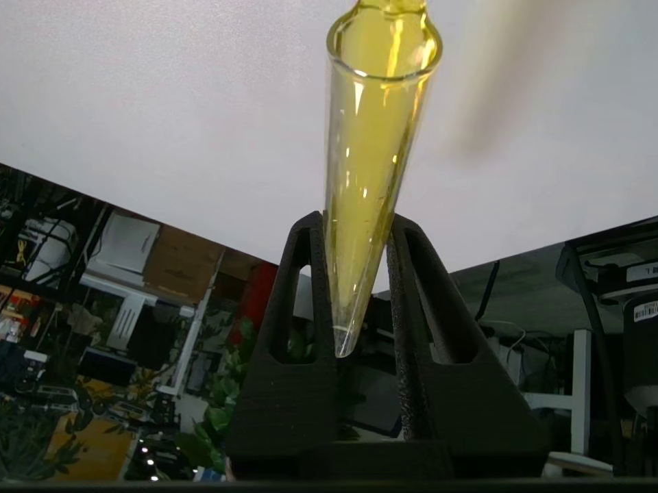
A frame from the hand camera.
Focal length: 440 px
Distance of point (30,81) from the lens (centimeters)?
approximately 26.2 cm
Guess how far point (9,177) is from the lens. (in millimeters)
approximately 2430 mm
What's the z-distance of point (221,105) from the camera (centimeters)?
approximately 23.8 cm
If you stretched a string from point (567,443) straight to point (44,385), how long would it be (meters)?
approximately 3.088 m
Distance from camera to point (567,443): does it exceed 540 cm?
no
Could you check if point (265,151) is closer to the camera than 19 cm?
no
